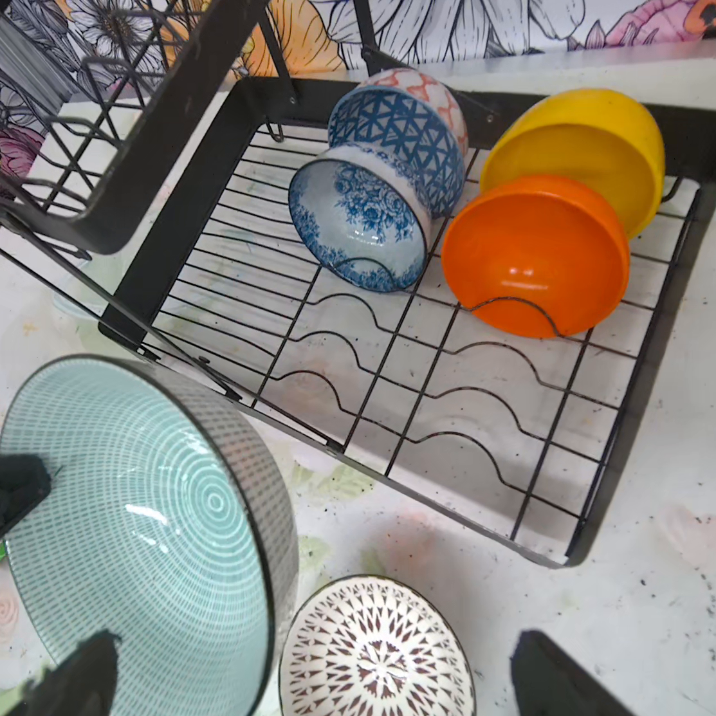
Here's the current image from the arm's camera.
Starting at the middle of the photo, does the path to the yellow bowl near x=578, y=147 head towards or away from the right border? towards
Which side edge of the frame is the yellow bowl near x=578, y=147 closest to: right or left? right
